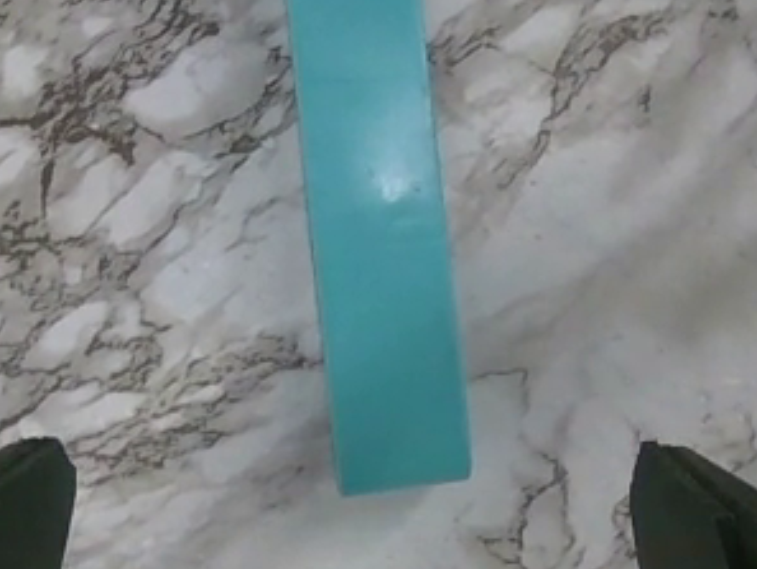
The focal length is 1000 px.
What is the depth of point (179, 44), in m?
0.273
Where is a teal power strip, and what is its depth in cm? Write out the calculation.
Position in the image: (393, 358)
Endpoints: (304, 158), (435, 144)
Size in the image = sqrt((435 - 304)^2 + (158 - 144)^2) = 132 px
Actual size: about 3.0 cm
Depth = focal length * actual size / size in the image = 1000 * 3.0 / 132 = 22.7 cm
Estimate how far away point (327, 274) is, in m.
0.224
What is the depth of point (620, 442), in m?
0.277
